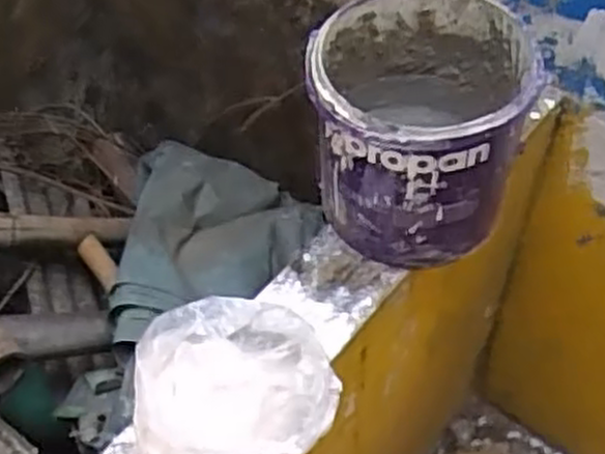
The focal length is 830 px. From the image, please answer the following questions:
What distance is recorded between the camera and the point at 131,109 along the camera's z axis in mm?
1639

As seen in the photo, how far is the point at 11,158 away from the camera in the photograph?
1.39 m

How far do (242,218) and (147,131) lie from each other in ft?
1.74

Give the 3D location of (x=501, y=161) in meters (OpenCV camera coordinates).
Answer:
(0.167, -0.055, 0.700)

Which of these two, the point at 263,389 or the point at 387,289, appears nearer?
the point at 263,389

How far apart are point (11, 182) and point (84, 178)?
16.6 cm

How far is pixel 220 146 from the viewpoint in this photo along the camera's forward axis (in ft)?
5.13

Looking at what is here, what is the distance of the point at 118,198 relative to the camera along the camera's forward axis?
5.067 feet

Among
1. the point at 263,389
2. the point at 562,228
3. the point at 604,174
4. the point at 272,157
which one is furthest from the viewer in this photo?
the point at 272,157

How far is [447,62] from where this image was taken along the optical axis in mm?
786

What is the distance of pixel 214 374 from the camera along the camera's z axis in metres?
0.68

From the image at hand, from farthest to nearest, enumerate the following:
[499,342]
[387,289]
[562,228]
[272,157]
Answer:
[272,157] → [499,342] → [562,228] → [387,289]

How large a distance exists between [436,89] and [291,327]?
297 millimetres

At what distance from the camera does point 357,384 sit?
83.5 centimetres

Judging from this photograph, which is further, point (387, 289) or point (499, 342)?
point (499, 342)

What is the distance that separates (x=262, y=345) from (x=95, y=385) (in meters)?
0.52

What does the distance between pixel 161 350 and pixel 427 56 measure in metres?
0.37

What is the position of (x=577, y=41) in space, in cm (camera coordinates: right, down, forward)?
(27.4, -18.5, 83.6)

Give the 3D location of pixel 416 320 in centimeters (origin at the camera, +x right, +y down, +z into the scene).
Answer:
(12.4, 10.2, 90.5)

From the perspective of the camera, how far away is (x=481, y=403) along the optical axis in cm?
145.3

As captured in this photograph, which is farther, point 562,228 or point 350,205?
point 562,228

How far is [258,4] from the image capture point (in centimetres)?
114.5

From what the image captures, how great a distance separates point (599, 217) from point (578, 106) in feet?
0.52
